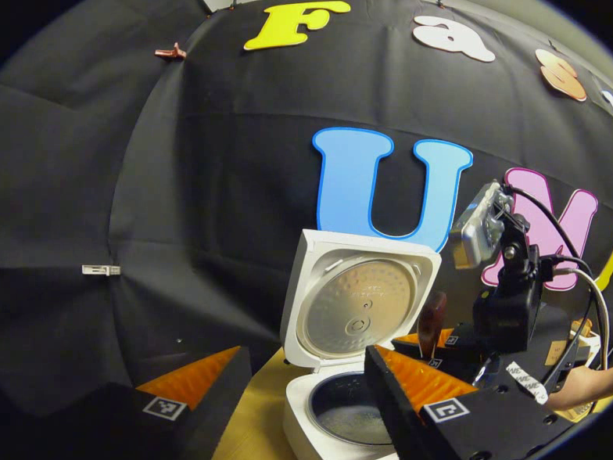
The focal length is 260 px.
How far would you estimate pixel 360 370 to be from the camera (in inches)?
14.77

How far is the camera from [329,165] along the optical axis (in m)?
0.50

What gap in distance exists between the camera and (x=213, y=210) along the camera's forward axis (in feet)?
1.94

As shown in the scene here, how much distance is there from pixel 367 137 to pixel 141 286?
0.69 meters

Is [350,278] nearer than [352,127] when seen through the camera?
Yes

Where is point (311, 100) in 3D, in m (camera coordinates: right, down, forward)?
(0.011, -0.330, 0.494)

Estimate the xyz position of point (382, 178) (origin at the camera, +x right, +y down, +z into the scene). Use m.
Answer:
(0.155, -0.120, 0.485)

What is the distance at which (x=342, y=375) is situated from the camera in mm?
355

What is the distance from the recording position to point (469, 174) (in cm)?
43.6

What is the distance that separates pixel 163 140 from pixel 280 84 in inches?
13.85

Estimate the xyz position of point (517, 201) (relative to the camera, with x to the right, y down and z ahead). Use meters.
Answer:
(0.464, -0.077, 0.405)

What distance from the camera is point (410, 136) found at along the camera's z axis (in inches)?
18.04

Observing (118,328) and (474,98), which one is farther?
(118,328)

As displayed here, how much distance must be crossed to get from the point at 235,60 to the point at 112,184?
1.640ft

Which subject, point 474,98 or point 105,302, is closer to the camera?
point 474,98

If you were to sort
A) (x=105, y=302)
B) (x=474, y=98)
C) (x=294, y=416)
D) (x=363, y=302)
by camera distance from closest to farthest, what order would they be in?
(x=294, y=416)
(x=363, y=302)
(x=474, y=98)
(x=105, y=302)

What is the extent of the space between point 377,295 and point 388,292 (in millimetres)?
22

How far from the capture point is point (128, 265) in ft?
1.76

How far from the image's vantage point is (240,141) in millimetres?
543

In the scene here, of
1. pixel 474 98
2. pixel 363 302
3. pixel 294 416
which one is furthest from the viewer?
pixel 474 98

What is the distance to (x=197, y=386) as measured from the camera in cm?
8.5

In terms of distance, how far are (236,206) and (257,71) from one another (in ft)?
1.33

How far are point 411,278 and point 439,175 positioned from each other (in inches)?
9.99
